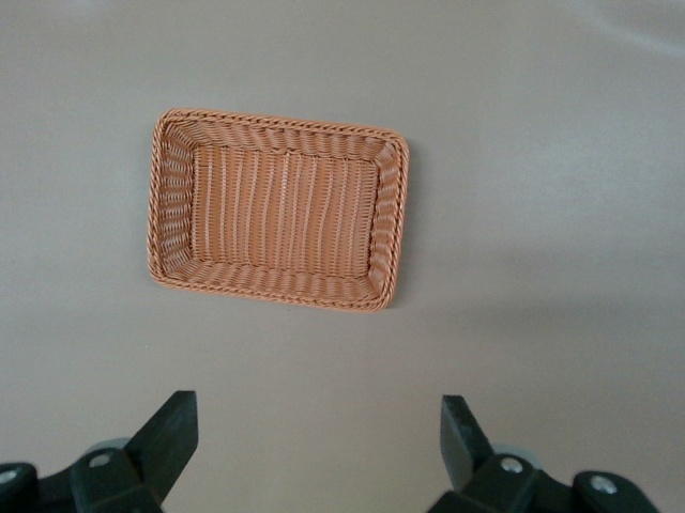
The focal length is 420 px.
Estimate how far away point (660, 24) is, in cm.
56.9
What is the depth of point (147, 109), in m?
0.611
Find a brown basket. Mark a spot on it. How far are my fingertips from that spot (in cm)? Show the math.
Where the fingertips would meet: pixel (319, 417), depth ≈ 16.4 cm
Brown basket: pixel (276, 208), depth ≈ 61.5 cm
Ahead = object depth − fingertip depth = 61.5 − 16.4 = 45.1 cm
Right of the fingertips ≈ -9.2 cm
Down from the fingertips ≈ -14.0 cm
Total distance = √(ahead² + right² + down²) = √(45.1² + (-9.2)² + (-14.0)²) = 48.1 cm
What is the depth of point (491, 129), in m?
0.592
